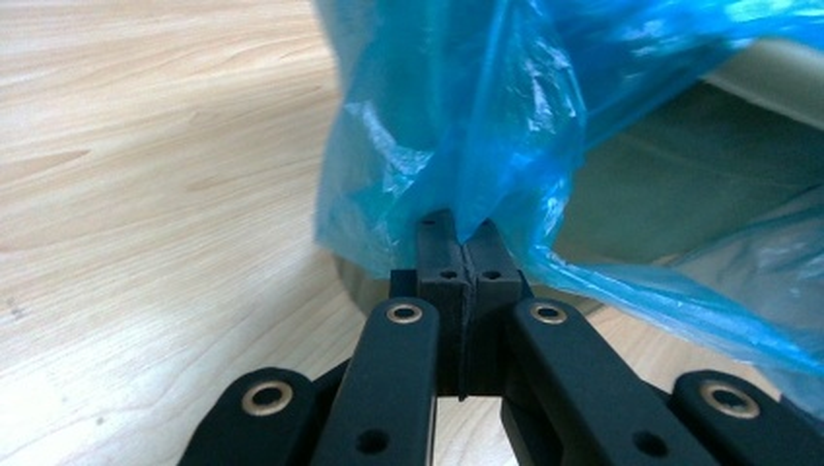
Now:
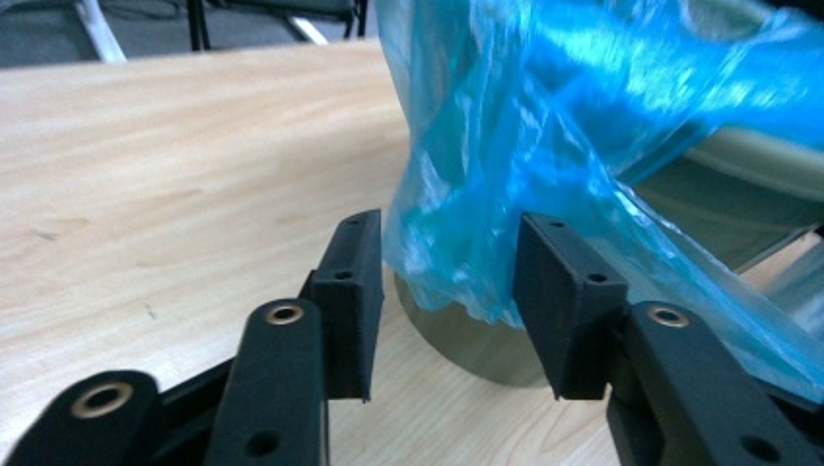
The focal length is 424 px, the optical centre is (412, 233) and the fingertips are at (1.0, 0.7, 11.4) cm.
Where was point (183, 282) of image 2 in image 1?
[61, 268]
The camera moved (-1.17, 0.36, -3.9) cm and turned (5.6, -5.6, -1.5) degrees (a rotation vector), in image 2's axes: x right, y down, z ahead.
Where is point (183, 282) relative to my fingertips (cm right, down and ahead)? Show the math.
Match in image 1: (61, 268)
Lens distortion: small
With the camera's turn undone = (61, 268) rotated by (-5.6, 5.6, 1.5) degrees = (121, 298)
Shift in x = 121 - 183 = -62 px
Pixels from centre = 121 - 412 = -291 px
Depth = (focal length * move right - pixels from centre * move ahead) / shift = (424 * (-1.17) - (-291) * (-3.9)) / (-62) = (-496.08 - 1134.9) / (-62) = -1630.98 / (-62) = 26.3 cm
Right of the camera = (x - centre x) * depth / focal length = (183 - 412) * 26.3 / 424 = -14.2 cm
Down from the camera = (y - centre y) * depth / focal length = (282 - 233) * 26.3 / 424 = 3.0 cm
From the fingertips = (right, down, depth) - fingertips = (-14.2, 3.0, 26.3) - (1.0, 0.7, 11.4) = (-15.2, 2.3, 14.9) cm
Would closing now pinch that exact spot? no
